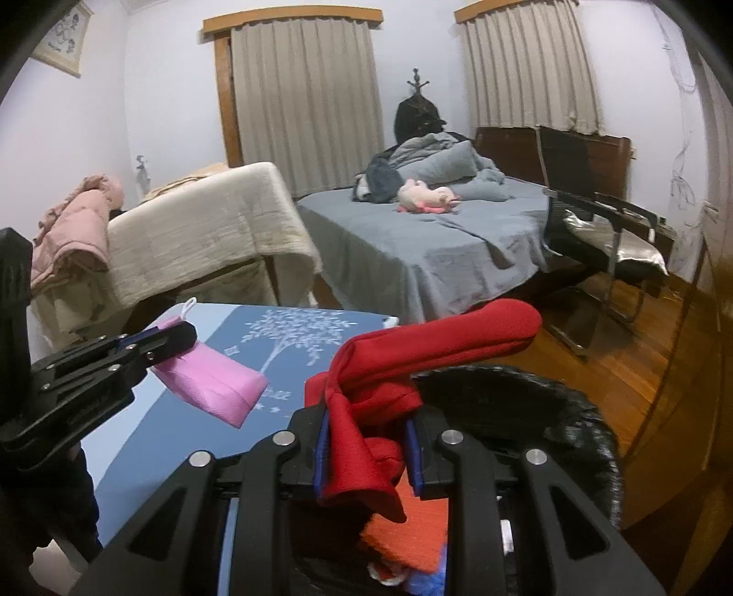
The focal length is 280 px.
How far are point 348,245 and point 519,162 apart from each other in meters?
2.14

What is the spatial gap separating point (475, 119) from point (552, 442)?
331.0cm

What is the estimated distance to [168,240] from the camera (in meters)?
0.64

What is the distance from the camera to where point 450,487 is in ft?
0.21

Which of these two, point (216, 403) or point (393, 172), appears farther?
point (393, 172)

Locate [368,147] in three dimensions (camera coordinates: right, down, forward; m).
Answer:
(0.016, -1.732, 2.589)

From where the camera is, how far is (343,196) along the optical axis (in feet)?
6.49

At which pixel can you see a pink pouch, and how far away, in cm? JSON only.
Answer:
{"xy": [216, 383], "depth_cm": 14.4}

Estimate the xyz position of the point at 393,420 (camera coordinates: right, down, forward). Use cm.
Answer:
(1.0, 3.9, 9.7)

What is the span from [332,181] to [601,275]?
2.54 metres

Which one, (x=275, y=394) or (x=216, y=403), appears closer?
(x=216, y=403)

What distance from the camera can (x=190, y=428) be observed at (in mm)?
304

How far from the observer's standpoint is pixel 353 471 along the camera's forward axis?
0.243 feet

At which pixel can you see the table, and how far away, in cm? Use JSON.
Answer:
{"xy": [183, 440], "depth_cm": 28.6}

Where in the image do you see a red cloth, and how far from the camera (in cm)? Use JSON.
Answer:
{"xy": [367, 459], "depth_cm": 7.8}

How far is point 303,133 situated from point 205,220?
216.1 centimetres

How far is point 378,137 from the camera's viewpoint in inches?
101.60

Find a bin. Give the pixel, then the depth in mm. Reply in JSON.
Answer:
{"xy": [587, 436], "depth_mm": 198}

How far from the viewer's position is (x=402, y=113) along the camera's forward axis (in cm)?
250.4

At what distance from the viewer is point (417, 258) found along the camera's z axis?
856mm
